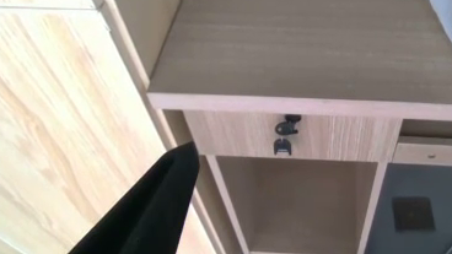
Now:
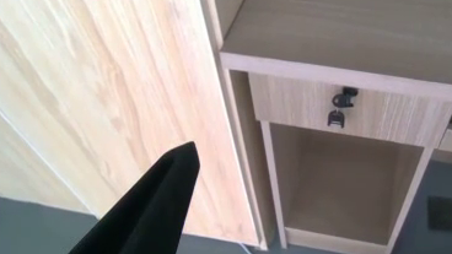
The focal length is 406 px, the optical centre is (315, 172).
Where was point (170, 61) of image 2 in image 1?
[93, 107]
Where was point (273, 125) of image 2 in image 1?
[219, 158]
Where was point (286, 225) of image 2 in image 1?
[251, 249]
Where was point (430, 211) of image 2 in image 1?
[395, 213]
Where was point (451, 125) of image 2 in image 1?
[401, 139]
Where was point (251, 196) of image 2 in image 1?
[208, 229]
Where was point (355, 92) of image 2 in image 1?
[298, 118]
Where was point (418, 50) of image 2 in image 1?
[357, 68]
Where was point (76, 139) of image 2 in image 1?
[6, 194]
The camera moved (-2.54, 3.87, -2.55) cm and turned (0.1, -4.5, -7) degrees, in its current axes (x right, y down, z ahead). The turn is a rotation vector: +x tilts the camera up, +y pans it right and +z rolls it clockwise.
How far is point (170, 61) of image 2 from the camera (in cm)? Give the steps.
In image 1: (93, 107)
Lens distortion: small
With the camera's turn undone = (93, 107) rotated by (-0.1, 4.5, 7) degrees = (142, 86)
Parallax in x = 142 - 170 = -28 px
Pixels from centre = 142 - 315 = -173 px
Depth = (focal length * move right - pixels from centre * move ahead) / parallax = (406 * (-2.54) - (-173) * (-2.55)) / (-28) = (-1031.24 - 441.15) / (-28) = -1472.39 / (-28) = 52.6 cm
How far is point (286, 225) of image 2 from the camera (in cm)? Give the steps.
In image 1: (251, 249)
Lens distortion: small
With the camera's turn undone = (251, 249) rotated by (-0.1, 4.5, 7) degrees = (274, 243)
Parallax in y = 243 - 225 = 18 px
Pixels from centre = 243 - 172 = 71 px
Depth = (focal length * move down - pixels from centre * move ahead) / parallax = (406 * 3.87 - 71 * (-2.55)) / 18 = (1571.22 - (-181.05)) / 18 = 1752.27 / 18 = 97.3 cm
